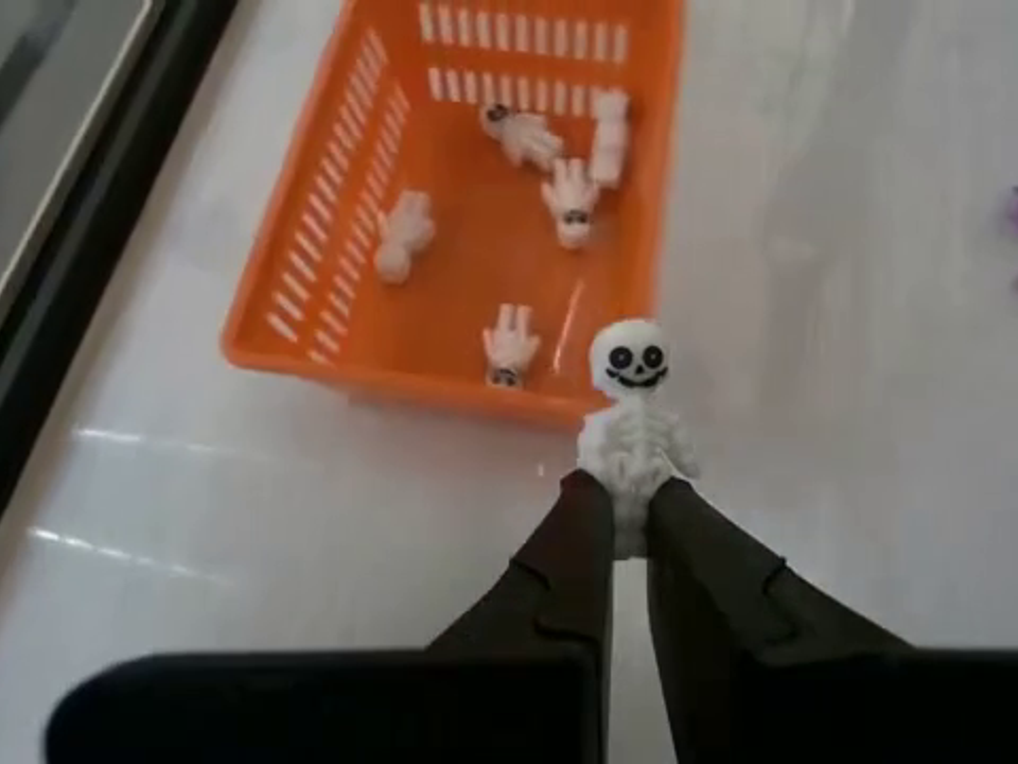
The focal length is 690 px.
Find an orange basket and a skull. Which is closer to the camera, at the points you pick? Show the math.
Orange basket: pixel (454, 192), depth ≈ 26.2 cm
Skull: pixel (628, 363), depth ≈ 10.2 cm
Compare the depths: 10.2 < 26.2
Closer to the camera: skull
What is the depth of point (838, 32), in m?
0.29
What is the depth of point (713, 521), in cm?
8.8
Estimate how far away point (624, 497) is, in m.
0.10
